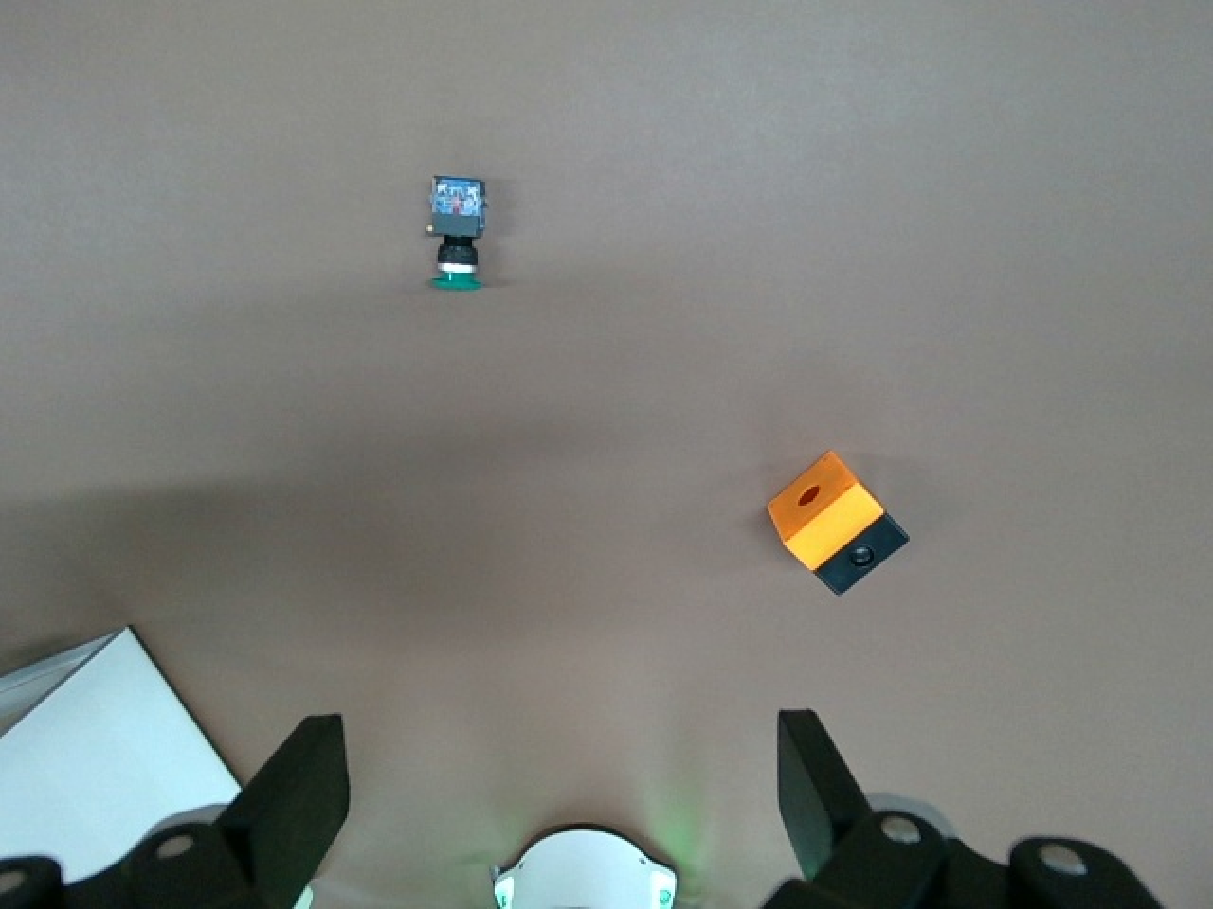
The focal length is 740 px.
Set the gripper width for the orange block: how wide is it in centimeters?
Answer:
7.1
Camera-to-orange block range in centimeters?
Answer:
54.5
